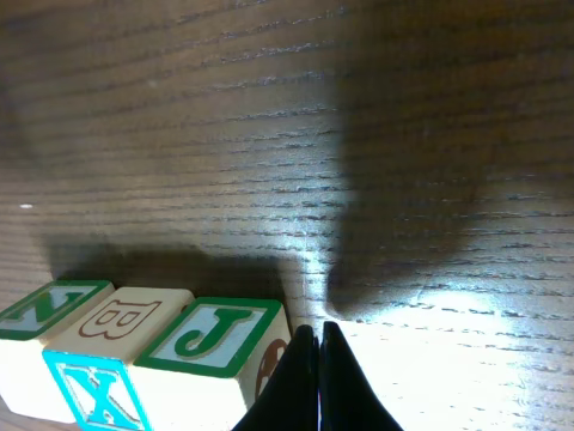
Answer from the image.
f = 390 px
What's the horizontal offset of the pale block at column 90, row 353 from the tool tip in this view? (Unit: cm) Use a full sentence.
Lining my fingers up with the pale block at column 90, row 353 takes a sideways move of 5 centimeters to the left.

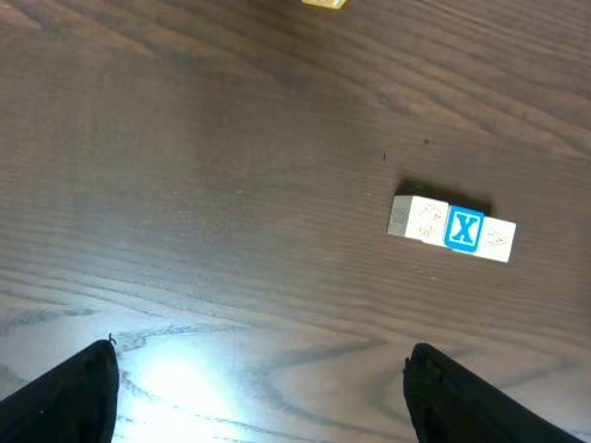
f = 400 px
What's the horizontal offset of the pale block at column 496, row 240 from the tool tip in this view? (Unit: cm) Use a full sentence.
Lining my fingers up with the pale block at column 496, row 240 takes a sideways move of 18 centimeters to the right.

